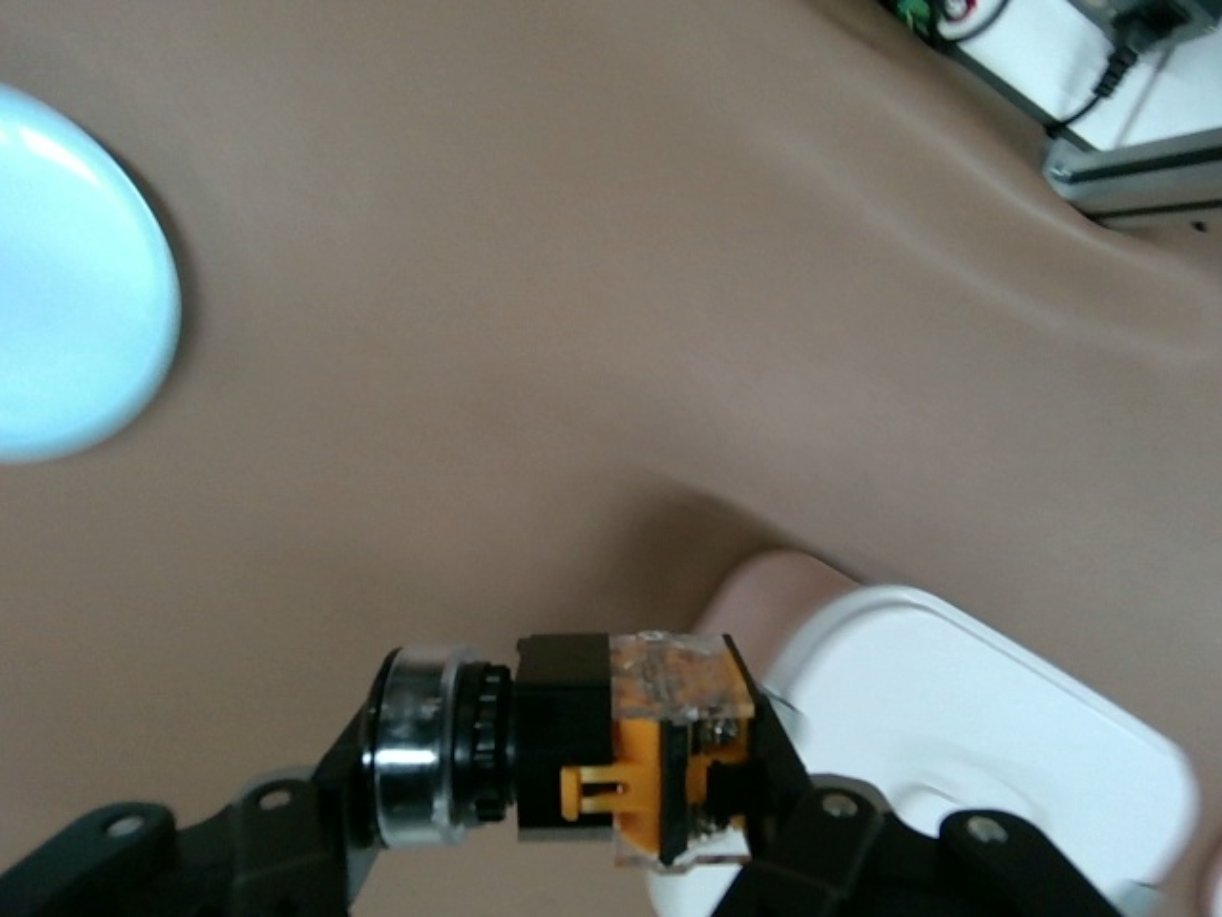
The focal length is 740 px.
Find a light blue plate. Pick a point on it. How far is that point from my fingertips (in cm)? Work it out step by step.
Where the fingertips would meet: at (570, 746), depth ~ 16.4 cm
Light blue plate: at (86, 262), depth ~ 39.2 cm
Forward = object depth - fingertip depth = 39.2 - 16.4 = 22.8 cm
Right of the fingertips ~ -27.3 cm
Down from the fingertips ~ -17.1 cm
Total distance = sqrt(forward**2 + right**2 + down**2) = sqrt(22.8**2 + (-27.3)**2 + (-17.1)**2) = 39.5 cm
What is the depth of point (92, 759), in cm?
46.2
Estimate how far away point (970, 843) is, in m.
0.10
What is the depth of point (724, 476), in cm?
51.6
